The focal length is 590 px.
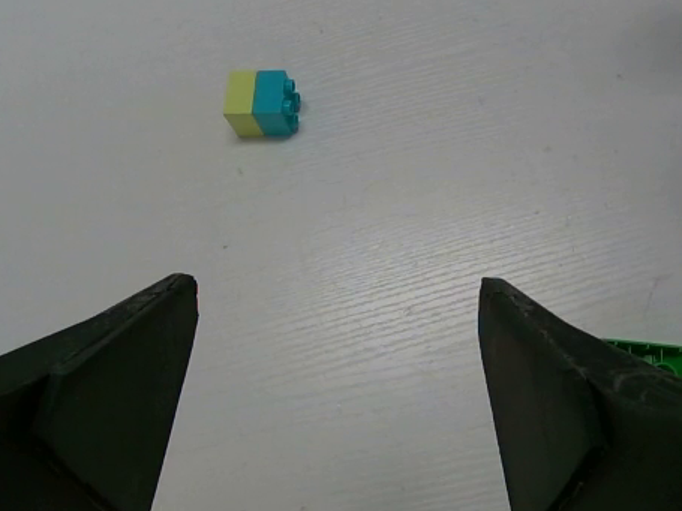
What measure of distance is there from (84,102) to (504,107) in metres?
0.301

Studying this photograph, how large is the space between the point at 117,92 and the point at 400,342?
27.5 cm

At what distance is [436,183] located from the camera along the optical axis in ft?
1.215

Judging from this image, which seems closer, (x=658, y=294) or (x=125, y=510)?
(x=125, y=510)

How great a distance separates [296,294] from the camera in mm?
365

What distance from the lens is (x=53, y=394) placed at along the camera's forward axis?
83mm

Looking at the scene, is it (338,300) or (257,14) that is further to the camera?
(257,14)

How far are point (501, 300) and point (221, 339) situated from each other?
26.6 centimetres

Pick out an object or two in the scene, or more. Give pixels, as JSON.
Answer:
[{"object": "green brick", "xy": [652, 354]}]

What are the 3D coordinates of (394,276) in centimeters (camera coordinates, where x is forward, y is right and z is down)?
(35.8, 3.3, 1.2)

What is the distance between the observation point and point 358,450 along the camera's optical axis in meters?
0.334

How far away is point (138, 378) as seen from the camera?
114 millimetres

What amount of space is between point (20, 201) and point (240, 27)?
7.89 inches

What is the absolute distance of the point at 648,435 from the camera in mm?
62

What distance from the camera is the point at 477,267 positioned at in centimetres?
35.2

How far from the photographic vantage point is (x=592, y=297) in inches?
13.24

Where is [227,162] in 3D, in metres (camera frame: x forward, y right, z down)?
(0.398, -0.077, -0.063)

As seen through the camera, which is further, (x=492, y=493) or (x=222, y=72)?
(x=222, y=72)
